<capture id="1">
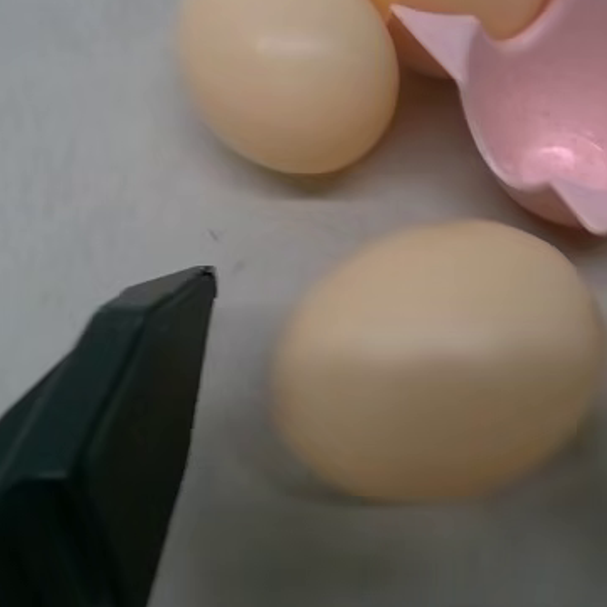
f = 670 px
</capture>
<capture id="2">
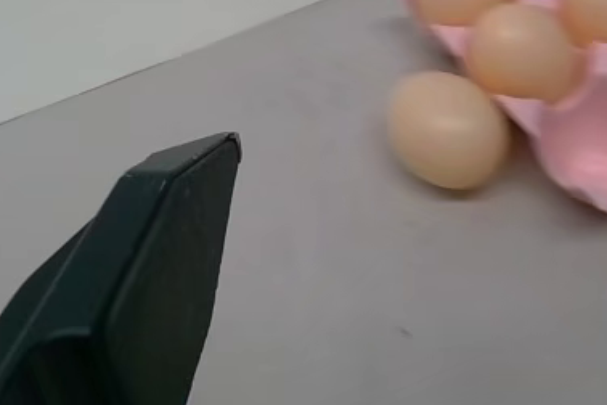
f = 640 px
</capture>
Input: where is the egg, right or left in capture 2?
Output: right
